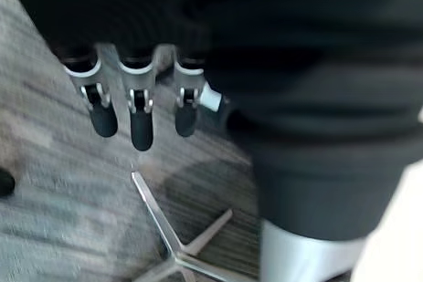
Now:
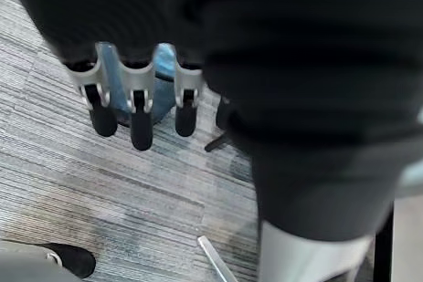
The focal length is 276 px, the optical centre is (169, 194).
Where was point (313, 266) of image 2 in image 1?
on the gripper
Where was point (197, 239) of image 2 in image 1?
[131, 175]
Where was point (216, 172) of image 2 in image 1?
[159, 110]
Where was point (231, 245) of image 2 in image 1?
[166, 186]
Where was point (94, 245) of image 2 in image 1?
[14, 166]
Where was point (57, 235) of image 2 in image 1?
out of view
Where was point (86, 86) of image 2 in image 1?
on the gripper
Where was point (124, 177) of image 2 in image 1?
[55, 97]
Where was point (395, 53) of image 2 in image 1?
on the gripper
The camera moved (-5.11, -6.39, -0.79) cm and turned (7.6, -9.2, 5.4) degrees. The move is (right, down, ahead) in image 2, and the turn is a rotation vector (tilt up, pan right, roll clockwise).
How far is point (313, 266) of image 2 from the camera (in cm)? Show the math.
Same point in image 1: it moves with the camera, so can't triangulate
Depth ≈ 6.2 cm
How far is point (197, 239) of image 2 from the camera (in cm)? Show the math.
Same point in image 1: (131, 175)
Lens distortion: small
Corrected for the turn = (131, 175) rotated by (-7.6, 9.2, -5.4) degrees = (176, 213)
Parallax in y = 213 - 239 = -26 px
Pixels from centre = 213 - 194 = 19 px
Depth = (focal length * move down - pixels from centre * move ahead) / parallax = (276 * (-6.39) - 19 * (-0.79)) / (-26) = (-1763.64 - (-15.01)) / (-26) = -1748.63 / (-26) = 67.3 cm
